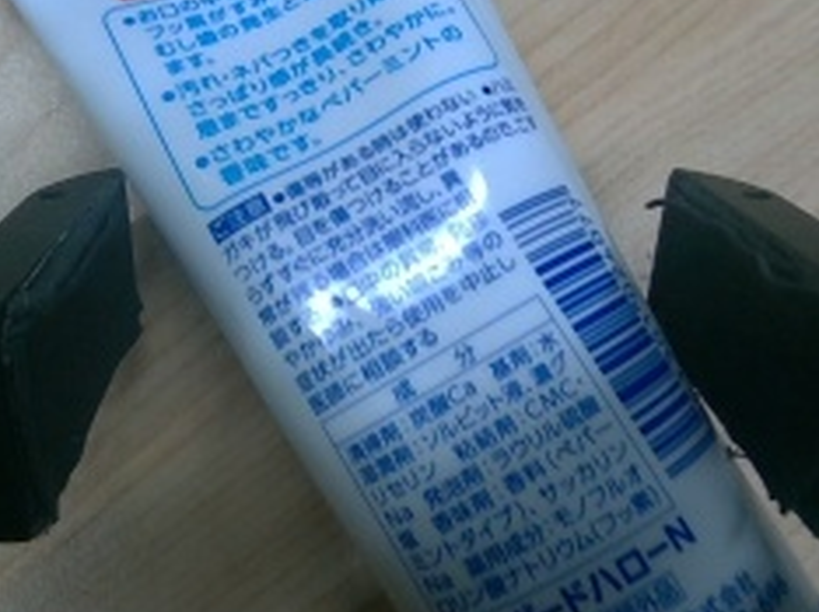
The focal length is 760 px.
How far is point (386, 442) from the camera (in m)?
0.08
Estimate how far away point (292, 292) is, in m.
0.09
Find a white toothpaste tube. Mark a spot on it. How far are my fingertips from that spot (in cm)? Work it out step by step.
Where the fingertips would meet: pixel (404, 244), depth ≈ 11.2 cm
White toothpaste tube: pixel (383, 232), depth ≈ 8.4 cm
Ahead = object depth - fingertip depth = 8.4 - 11.2 = -2.8 cm
Right of the fingertips ≈ -0.5 cm
Down from the fingertips ≈ -0.2 cm
Straight-line distance = √(ahead² + right² + down²) = √((-2.8)² + (-0.5)² + (-0.2)²) = 2.9 cm
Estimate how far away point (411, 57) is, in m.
0.09
